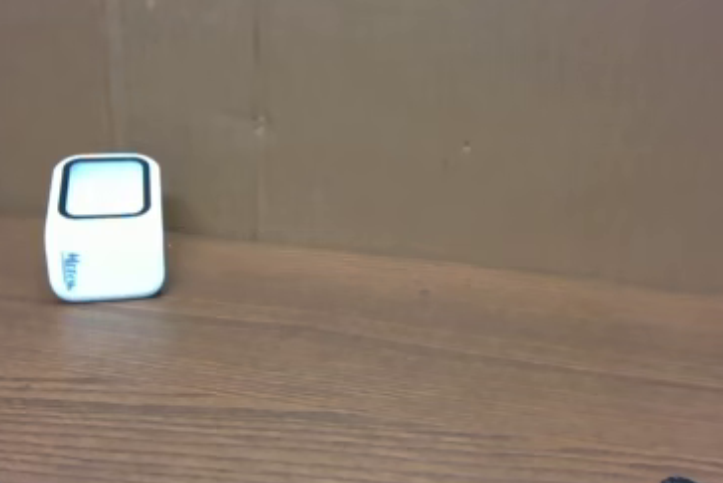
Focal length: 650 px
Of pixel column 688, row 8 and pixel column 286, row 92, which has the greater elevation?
pixel column 688, row 8
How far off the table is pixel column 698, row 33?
22.4 centimetres
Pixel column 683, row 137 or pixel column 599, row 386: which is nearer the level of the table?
pixel column 599, row 386
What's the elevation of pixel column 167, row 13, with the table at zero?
20.9 centimetres
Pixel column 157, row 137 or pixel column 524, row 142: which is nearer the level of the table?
pixel column 157, row 137
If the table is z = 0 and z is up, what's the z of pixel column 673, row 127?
14.7 centimetres
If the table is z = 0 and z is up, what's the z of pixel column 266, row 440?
0.0 centimetres
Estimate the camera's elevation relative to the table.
25.5 centimetres
